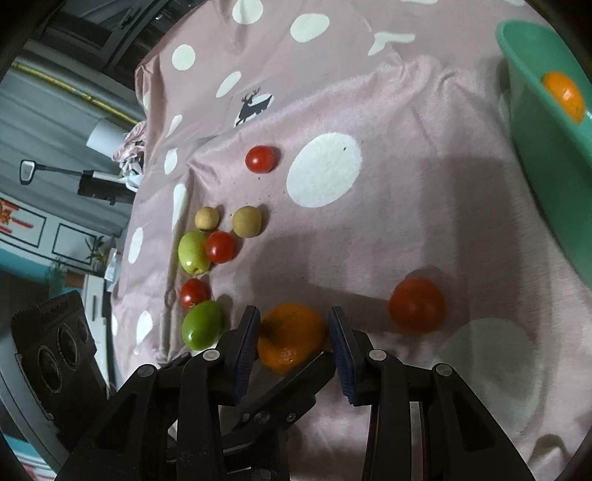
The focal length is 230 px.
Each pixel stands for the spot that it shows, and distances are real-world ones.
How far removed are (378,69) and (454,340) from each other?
192 millimetres

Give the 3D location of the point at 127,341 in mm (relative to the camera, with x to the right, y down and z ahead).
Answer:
(-290, 151, 295)

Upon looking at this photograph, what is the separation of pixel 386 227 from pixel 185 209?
0.204 metres

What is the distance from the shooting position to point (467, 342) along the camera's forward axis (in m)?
0.081

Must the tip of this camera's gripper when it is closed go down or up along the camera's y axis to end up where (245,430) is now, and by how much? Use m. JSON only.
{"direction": "down", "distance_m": 0.032}

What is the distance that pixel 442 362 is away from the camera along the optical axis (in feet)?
0.293

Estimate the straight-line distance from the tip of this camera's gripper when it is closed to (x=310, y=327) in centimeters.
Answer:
1.7

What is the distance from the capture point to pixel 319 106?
0.537ft

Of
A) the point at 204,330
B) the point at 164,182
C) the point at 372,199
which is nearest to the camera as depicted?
the point at 372,199

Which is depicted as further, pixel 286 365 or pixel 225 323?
pixel 225 323

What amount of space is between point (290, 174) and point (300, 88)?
0.123 meters

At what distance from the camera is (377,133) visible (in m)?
0.149

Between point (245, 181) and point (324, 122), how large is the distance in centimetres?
9.9

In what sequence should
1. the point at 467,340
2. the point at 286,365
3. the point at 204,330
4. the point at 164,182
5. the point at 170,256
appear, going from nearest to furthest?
the point at 467,340 → the point at 286,365 → the point at 204,330 → the point at 170,256 → the point at 164,182

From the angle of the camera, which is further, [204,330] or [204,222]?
[204,222]

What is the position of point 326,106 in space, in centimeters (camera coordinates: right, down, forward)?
(2.6, -12.4, 16.2)

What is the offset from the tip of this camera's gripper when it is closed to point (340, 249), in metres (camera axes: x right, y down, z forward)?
(0.028, -0.039, 0.015)

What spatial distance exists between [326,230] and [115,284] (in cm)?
51.1

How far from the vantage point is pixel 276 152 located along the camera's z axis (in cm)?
20.3

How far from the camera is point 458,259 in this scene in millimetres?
95

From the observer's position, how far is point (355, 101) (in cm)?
15.1

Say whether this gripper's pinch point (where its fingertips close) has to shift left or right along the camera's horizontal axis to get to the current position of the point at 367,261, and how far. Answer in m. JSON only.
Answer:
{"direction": "right", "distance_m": 0.042}

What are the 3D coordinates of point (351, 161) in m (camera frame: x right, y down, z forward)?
(0.042, -0.070, 0.158)

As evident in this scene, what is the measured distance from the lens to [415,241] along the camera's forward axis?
0.116 meters

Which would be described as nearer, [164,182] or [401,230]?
[401,230]

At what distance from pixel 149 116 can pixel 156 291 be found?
470 mm

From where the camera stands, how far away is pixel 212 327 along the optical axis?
0.168 m
